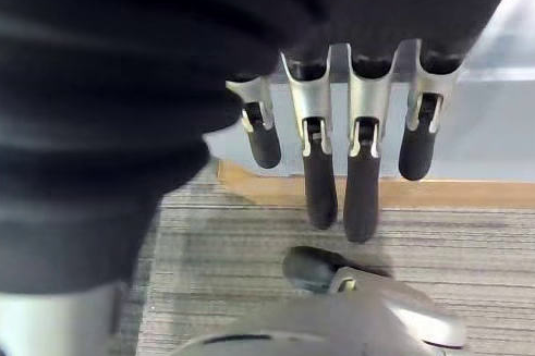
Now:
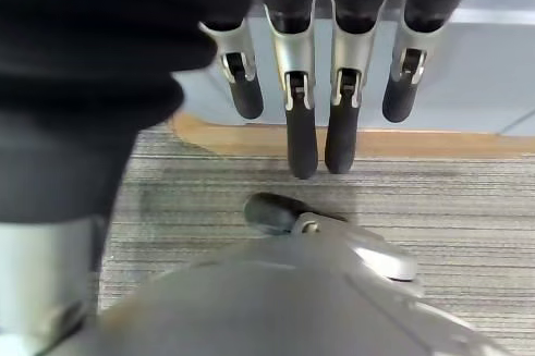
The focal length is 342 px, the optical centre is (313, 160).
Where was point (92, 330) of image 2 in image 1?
out of view
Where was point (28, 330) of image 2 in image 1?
on the gripper
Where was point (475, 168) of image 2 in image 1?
[525, 220]
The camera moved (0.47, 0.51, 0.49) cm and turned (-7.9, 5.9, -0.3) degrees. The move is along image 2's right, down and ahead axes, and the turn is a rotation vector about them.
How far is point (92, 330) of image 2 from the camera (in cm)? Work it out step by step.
In image 1: out of view, so can't triangulate
Depth by eye ≈ 7.3 cm
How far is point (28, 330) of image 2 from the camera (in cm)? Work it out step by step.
In image 1: it moves with the camera, so can't triangulate
Depth by eye ≈ 5.9 cm
